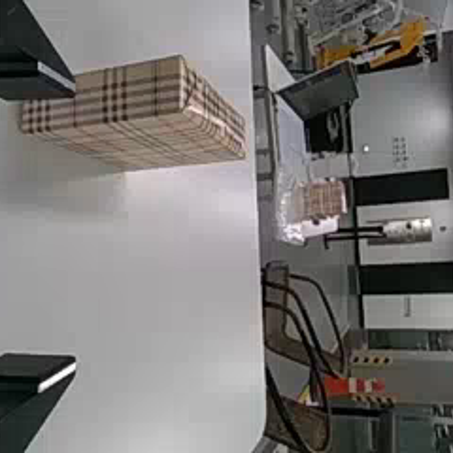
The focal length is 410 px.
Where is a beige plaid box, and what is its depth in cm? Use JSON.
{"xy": [146, 117], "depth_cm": 21.4}
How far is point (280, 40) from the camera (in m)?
4.231
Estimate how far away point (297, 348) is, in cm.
193.4
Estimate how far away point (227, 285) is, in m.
0.527
